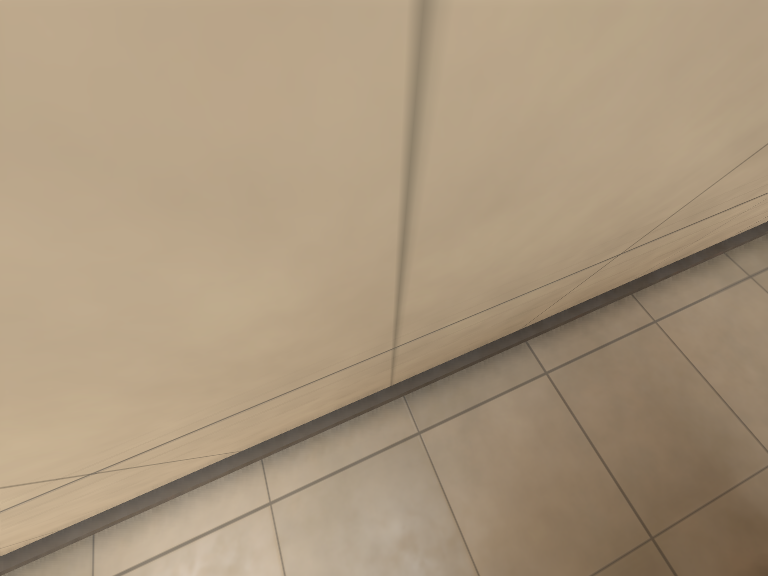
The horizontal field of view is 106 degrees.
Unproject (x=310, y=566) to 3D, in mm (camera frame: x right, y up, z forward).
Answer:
(-124, -470, 493)

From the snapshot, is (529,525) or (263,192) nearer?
(263,192)

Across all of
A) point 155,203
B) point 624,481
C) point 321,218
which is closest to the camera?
point 155,203

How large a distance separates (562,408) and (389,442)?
1.175ft

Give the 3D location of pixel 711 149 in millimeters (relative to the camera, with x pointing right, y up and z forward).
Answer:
(193, 82, 172)

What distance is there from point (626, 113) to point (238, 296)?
161 mm

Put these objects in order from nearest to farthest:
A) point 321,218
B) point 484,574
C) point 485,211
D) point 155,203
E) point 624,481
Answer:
point 155,203, point 321,218, point 485,211, point 484,574, point 624,481

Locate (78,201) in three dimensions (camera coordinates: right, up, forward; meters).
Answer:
(-0.063, 0.018, 0.060)

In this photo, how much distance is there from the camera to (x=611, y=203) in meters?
0.183

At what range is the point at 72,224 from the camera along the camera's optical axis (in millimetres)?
64

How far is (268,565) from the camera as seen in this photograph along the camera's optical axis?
0.495 m

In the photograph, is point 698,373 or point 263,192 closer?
point 263,192

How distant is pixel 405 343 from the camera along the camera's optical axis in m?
0.291

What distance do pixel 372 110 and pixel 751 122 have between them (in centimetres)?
23.1

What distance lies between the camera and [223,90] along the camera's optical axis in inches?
2.13

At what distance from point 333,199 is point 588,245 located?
24.6 cm

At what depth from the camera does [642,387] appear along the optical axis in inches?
24.08

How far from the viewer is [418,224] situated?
11.8 cm

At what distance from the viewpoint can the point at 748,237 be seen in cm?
67.6

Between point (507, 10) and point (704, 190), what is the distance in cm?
30.1

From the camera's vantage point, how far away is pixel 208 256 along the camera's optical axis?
0.088 m

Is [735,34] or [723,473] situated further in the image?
[723,473]

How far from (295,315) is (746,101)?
238mm
